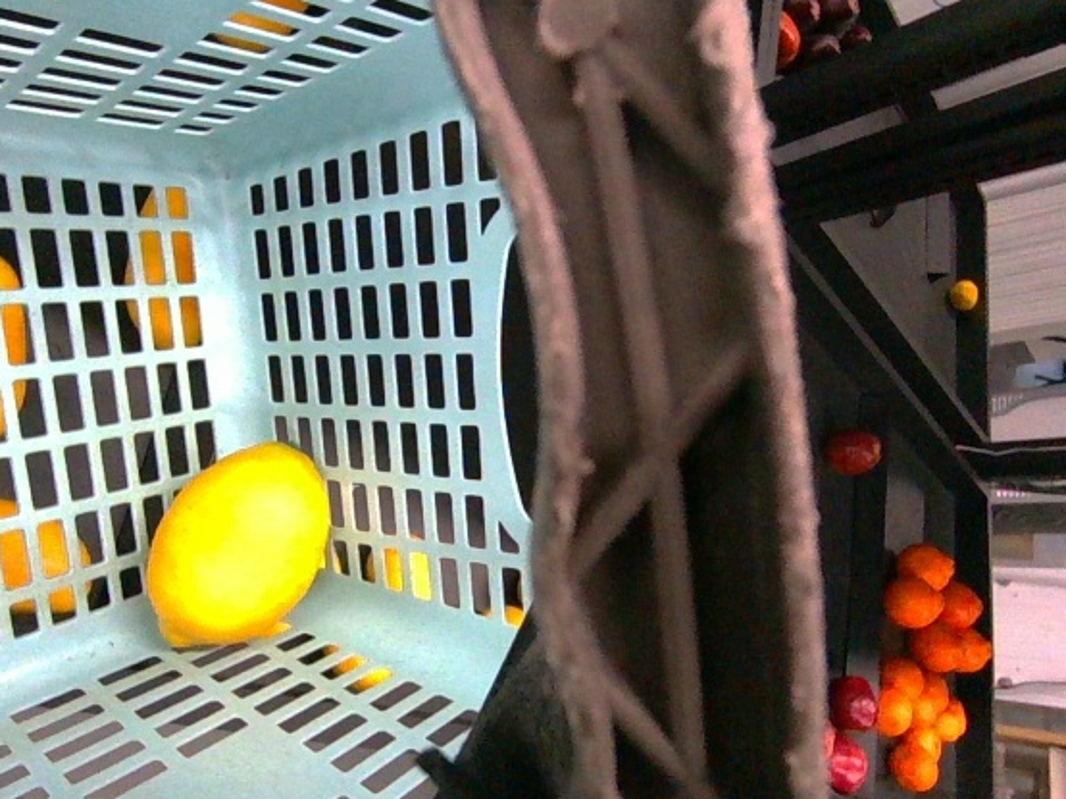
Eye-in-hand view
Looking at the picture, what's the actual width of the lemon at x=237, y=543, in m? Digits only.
0.071
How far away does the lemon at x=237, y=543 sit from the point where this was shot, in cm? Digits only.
30.3
